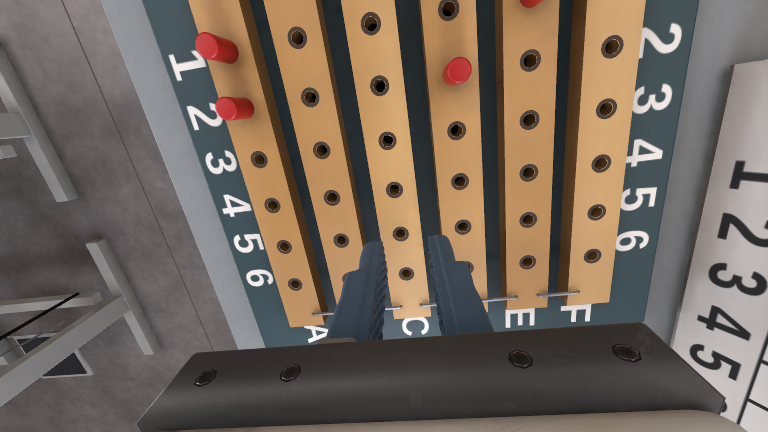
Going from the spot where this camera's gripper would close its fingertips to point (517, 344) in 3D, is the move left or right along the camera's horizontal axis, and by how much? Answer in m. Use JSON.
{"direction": "right", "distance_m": 0.017}

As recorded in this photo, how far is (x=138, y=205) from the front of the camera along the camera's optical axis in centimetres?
119.3

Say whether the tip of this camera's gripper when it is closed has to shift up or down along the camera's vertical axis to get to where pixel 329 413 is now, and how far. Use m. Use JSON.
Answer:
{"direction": "down", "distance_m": 0.017}

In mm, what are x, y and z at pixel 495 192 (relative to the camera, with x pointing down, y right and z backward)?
(-15, 73, -198)

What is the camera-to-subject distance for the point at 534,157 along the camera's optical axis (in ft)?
0.574

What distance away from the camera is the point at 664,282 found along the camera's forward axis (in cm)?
22.5

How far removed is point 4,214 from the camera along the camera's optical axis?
1.249 meters

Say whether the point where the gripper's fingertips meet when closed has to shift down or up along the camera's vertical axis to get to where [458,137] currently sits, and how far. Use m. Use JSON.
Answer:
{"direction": "up", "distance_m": 0.066}

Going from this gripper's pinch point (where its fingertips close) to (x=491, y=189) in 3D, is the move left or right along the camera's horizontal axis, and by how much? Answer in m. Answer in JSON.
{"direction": "right", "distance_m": 0.058}

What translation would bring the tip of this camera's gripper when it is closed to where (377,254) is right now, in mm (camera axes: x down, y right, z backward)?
(-2, -16, 17)

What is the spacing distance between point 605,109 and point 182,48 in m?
0.248

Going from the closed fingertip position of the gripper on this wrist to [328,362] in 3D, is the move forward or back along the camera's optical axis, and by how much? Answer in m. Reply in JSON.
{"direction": "back", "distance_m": 0.092}

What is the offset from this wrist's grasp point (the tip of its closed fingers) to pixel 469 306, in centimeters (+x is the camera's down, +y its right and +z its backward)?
(0.9, 1.6, 6.2)

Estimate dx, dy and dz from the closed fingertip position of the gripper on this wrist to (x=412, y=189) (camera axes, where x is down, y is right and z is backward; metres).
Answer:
(-0.037, 0.005, -0.024)

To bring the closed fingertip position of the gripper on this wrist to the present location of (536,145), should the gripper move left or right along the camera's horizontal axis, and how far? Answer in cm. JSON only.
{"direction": "right", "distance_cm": 7.5}

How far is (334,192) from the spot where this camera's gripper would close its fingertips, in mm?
63

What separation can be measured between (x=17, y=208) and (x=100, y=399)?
107.7 centimetres

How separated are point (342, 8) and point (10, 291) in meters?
2.150

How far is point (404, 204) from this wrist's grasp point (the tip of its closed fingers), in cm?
4.0

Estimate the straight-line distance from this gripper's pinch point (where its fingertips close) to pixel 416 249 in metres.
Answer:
0.039
